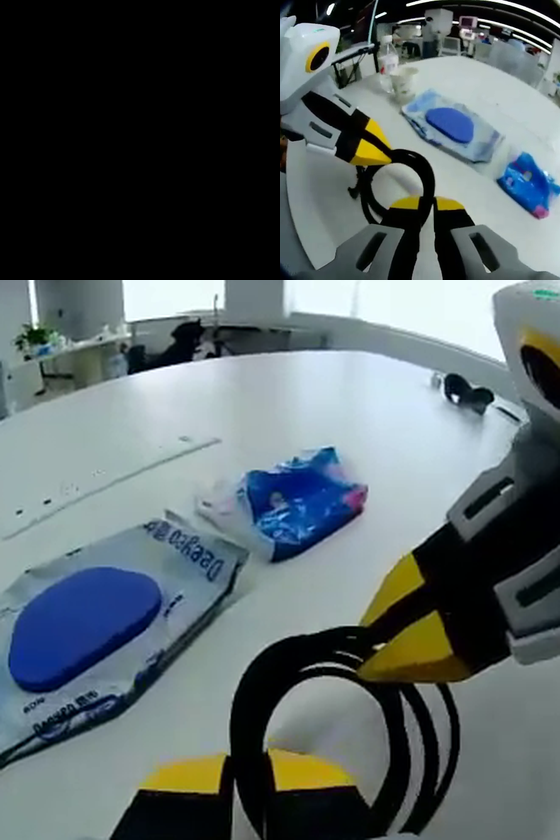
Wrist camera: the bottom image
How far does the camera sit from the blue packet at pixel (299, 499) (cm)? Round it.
32 cm

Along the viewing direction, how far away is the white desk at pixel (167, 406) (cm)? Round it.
58 cm

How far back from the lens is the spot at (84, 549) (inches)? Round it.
10 in

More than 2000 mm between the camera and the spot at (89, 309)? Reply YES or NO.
YES

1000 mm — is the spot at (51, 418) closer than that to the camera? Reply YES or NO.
YES

